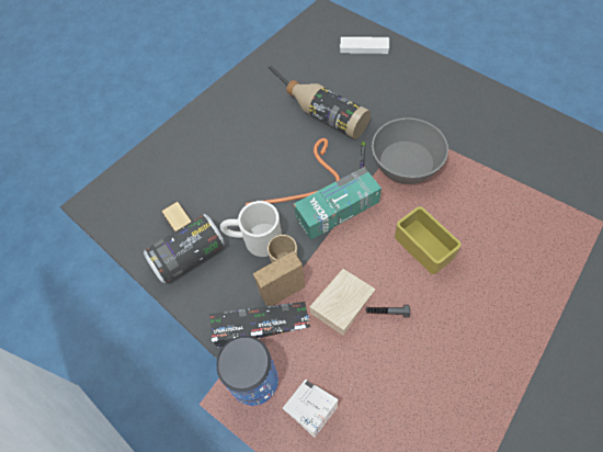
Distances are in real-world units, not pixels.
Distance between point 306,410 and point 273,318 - 15.0 centimeters
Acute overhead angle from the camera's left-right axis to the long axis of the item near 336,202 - 30 degrees
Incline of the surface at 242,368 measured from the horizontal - 0 degrees
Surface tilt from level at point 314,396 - 43 degrees
